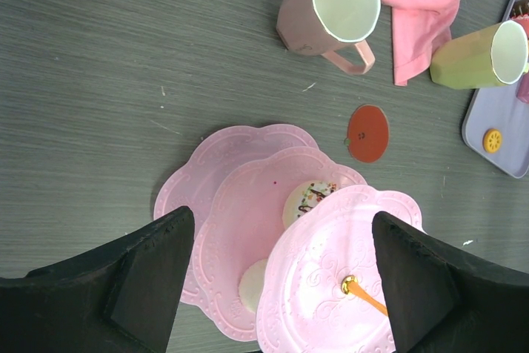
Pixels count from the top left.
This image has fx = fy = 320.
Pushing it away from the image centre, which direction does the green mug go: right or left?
right
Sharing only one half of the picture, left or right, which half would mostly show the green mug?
right
